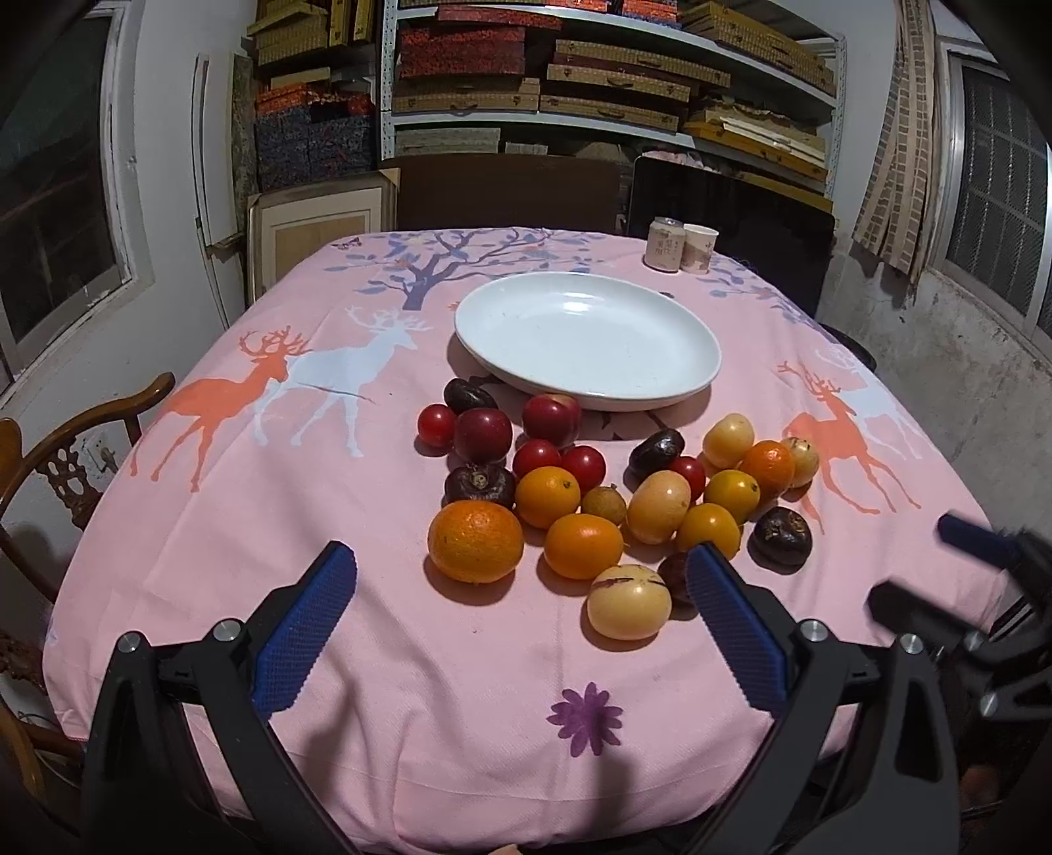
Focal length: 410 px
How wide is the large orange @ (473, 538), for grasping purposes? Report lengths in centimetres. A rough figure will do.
About 5cm.
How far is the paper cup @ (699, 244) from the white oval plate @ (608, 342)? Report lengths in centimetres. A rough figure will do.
About 39cm.
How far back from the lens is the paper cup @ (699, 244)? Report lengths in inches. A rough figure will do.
About 24in.
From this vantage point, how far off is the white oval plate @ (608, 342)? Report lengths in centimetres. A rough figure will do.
About 40cm.
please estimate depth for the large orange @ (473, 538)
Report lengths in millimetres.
About 178mm.
